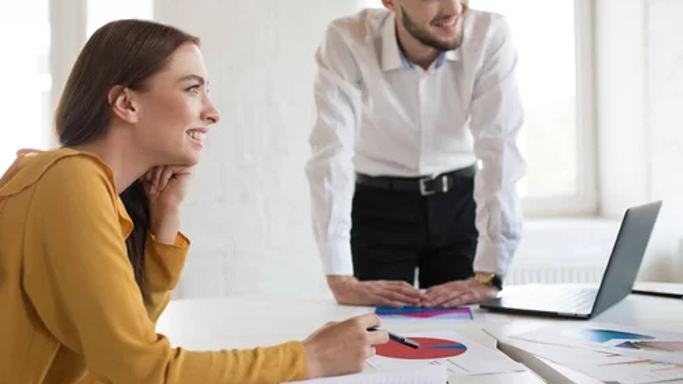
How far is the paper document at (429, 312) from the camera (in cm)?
164.4
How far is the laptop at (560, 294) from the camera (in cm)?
168.5
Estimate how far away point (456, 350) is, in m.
1.253
